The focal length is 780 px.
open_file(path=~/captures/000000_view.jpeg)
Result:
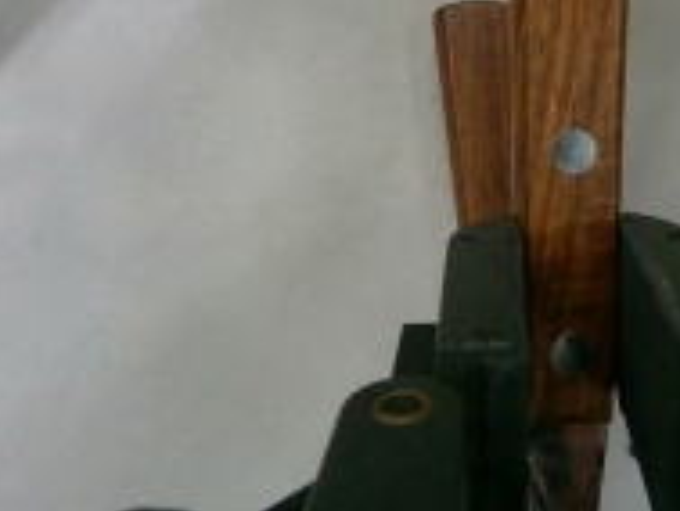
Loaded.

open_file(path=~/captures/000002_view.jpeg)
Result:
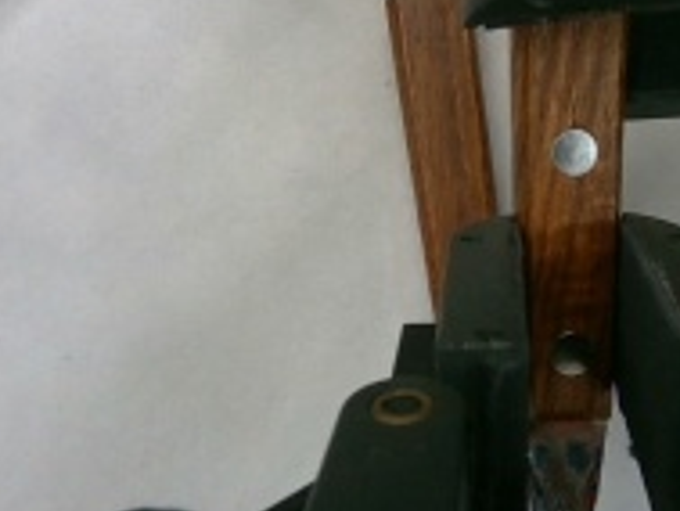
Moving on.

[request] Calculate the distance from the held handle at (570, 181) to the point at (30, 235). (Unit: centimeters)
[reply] About 11.2 centimeters.
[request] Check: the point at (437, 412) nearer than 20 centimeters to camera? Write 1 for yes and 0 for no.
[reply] 1
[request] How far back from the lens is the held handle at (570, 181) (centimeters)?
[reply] Approximately 8.4 centimeters.
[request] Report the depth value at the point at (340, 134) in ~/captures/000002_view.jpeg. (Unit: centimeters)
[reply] Roughly 15.6 centimeters from the viewpoint.
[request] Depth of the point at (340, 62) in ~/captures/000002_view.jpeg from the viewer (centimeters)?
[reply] Somewhere near 15.8 centimeters.
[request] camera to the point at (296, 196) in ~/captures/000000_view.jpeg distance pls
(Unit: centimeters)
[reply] Approximately 15.6 centimeters.
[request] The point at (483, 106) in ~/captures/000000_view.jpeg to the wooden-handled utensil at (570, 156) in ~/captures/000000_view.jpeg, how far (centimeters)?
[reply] It's about 6.2 centimeters.
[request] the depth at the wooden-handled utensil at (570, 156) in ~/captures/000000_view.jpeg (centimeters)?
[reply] Maybe 8.3 centimeters.
